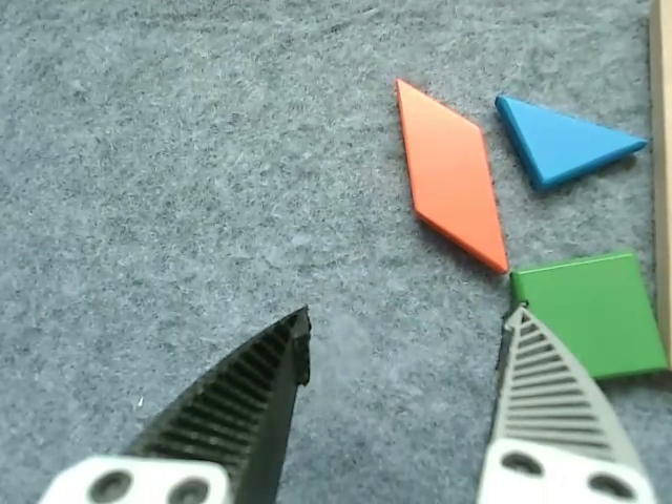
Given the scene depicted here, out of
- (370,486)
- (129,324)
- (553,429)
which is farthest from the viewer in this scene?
(129,324)

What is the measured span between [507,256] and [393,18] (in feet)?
0.322

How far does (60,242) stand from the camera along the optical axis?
0.186 metres

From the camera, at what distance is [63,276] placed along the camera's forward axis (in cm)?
18.2

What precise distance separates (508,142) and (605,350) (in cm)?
7.2

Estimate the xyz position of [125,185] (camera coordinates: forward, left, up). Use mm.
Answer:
(185, 82, 26)

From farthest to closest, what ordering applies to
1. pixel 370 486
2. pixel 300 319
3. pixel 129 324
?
pixel 129 324 → pixel 370 486 → pixel 300 319

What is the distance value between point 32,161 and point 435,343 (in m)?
0.176

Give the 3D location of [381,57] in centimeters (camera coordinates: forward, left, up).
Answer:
(17.5, -1.7, 7.2)

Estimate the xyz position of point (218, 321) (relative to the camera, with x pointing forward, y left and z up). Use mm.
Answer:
(166, 41, -25)

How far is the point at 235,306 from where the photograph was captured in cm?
16.6

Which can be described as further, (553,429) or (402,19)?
(402,19)

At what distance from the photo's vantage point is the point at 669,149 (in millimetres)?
142

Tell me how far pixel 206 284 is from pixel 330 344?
0.050 meters

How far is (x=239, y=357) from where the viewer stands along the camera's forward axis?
0.105 m

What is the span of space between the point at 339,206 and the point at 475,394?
7.6 centimetres

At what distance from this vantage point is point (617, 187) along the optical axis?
151 millimetres

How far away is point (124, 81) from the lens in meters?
0.195

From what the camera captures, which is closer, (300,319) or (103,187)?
(300,319)

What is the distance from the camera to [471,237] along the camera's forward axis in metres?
0.147

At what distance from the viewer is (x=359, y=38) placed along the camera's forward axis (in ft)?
0.586

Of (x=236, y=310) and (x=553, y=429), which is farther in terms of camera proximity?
(x=236, y=310)

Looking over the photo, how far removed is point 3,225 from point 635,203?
0.233 meters
